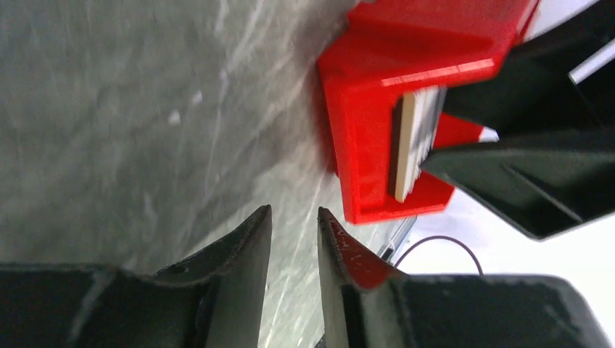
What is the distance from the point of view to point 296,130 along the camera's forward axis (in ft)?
0.553

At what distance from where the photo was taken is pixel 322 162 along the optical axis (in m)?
0.210

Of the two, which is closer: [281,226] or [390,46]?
[390,46]

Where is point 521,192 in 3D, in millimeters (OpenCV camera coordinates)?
(111, 9, 160)

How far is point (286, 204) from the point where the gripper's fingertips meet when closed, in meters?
0.041

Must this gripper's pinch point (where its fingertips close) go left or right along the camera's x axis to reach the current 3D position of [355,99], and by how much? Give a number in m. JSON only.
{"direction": "right", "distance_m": 0.027}

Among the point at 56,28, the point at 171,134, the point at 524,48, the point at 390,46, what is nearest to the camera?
the point at 56,28

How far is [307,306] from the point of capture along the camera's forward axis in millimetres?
307

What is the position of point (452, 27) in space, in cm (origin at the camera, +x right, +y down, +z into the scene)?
(6.4, -6.5, 13.7)

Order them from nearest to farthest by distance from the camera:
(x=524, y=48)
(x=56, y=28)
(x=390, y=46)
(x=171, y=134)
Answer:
1. (x=56, y=28)
2. (x=171, y=134)
3. (x=390, y=46)
4. (x=524, y=48)

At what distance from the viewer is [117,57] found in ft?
0.269

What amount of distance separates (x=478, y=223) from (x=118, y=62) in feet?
2.428

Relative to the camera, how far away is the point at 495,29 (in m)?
0.132

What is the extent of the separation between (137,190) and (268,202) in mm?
79

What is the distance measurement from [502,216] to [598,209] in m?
0.039

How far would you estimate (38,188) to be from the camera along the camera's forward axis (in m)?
0.078

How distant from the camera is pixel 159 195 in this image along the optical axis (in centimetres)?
11.0

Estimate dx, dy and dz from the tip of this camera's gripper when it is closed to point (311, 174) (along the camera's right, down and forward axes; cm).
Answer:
(0.9, -1.8, 5.4)

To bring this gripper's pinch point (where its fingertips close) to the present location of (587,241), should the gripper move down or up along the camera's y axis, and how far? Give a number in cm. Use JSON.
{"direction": "down", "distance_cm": 10.1}

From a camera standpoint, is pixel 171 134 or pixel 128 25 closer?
pixel 128 25

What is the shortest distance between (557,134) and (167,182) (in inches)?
6.45

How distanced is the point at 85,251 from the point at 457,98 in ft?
0.655

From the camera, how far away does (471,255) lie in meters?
0.709

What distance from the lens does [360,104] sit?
0.137m

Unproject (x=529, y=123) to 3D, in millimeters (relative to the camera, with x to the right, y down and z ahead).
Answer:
(140, -33, 195)

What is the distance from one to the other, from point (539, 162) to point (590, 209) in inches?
1.44
